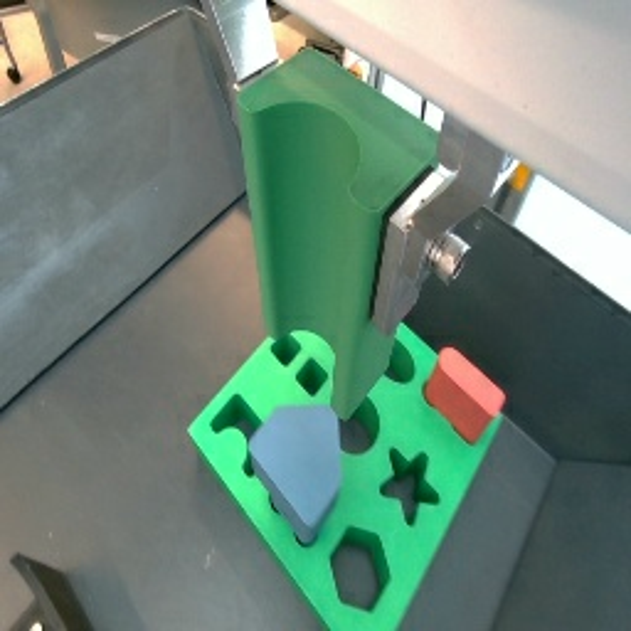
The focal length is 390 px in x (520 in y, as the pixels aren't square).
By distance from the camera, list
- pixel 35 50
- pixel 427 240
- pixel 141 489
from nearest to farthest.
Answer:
1. pixel 427 240
2. pixel 141 489
3. pixel 35 50

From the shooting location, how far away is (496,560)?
0.383 m

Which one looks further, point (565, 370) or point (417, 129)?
point (565, 370)

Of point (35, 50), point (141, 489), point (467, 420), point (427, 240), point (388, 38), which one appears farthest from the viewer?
point (35, 50)

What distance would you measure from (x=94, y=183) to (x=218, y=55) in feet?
0.727

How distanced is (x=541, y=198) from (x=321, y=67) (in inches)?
19.70

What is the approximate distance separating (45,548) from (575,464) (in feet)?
1.813

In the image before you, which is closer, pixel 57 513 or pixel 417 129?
pixel 417 129

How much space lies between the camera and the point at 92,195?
0.486 m

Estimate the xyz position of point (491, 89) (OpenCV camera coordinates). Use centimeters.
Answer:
(3.3, -3.1, 6.9)

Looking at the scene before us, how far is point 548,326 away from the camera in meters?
0.382

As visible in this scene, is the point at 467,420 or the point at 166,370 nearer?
the point at 467,420

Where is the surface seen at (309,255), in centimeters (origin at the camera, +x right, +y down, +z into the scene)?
(0.0, -2.0, 16.7)

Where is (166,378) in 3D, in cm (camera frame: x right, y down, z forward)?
(-17.1, 5.7, 46.3)

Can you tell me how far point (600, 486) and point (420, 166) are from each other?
403 millimetres

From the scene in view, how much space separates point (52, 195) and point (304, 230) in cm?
44.1

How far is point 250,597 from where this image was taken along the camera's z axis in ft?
1.197

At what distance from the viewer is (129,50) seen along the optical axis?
0.514 metres

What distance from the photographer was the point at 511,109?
68 millimetres

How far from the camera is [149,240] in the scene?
1.710 ft

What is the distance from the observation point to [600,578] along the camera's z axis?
1.084 ft

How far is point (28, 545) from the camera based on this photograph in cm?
38.0

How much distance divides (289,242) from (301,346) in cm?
26.9
